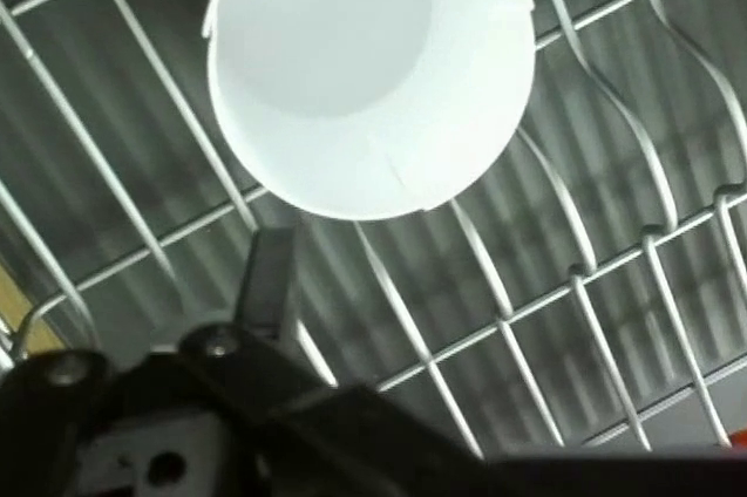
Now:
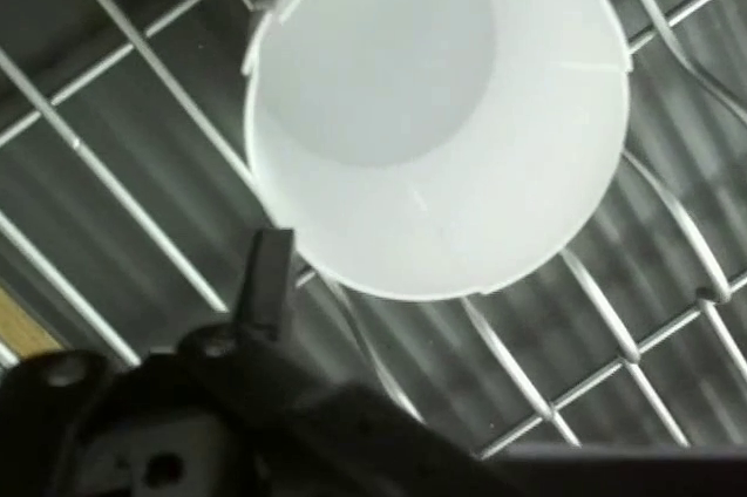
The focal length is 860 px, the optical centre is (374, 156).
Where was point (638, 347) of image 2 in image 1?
[514, 314]
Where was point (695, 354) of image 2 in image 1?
[563, 328]
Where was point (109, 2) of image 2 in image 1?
out of view
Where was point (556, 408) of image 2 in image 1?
[435, 362]
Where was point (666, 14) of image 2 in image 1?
[573, 18]
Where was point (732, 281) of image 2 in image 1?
[601, 266]
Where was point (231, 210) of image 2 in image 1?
[163, 137]
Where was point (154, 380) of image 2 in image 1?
on the gripper
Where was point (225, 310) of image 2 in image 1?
[145, 232]
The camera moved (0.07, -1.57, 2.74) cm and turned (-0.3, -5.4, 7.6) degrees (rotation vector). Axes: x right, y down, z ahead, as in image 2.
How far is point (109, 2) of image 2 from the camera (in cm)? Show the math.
Same point in image 1: out of view, so can't triangulate
Depth ≈ 22.7 cm
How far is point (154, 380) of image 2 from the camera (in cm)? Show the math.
Same point in image 1: it moves with the camera, so can't triangulate
Depth ≈ 11.4 cm
